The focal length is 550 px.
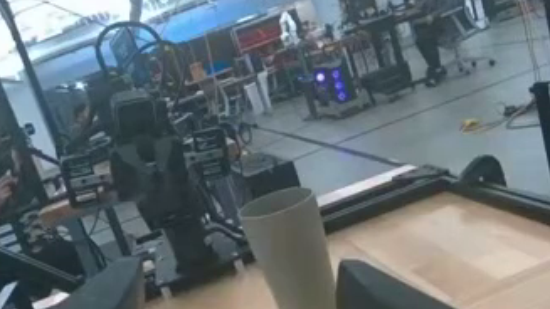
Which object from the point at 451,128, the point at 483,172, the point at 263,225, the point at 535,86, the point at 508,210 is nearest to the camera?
the point at 535,86

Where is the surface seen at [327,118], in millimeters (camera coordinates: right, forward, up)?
(371, 4245, 261)

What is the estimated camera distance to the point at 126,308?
0.09 m

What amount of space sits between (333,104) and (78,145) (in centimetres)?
375.2

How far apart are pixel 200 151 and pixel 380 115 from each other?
3.93 meters

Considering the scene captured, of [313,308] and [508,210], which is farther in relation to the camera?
[508,210]

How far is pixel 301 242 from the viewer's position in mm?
508

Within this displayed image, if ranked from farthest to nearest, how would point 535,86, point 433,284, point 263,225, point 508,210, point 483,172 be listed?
point 483,172 → point 508,210 → point 433,284 → point 263,225 → point 535,86

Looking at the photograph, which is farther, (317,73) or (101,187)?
(317,73)

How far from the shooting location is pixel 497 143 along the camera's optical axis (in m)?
3.68

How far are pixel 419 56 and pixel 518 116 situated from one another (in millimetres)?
798

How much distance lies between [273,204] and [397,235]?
0.22 meters

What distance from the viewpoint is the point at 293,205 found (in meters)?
0.55

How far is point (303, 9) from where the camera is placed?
420.2 cm

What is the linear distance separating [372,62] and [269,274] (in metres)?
3.89

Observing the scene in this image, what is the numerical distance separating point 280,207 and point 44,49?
11.928 ft

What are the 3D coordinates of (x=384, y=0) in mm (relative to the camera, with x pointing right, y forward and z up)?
(765, 4248, 1100)

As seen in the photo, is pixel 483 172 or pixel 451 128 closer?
pixel 483 172

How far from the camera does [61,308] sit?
77 mm

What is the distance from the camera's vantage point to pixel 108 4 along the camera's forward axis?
13.284 feet

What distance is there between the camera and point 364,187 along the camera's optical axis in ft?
2.95

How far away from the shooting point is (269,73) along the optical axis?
4206 mm

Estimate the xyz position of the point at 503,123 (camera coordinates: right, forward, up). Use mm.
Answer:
(1499, 3951, 192)
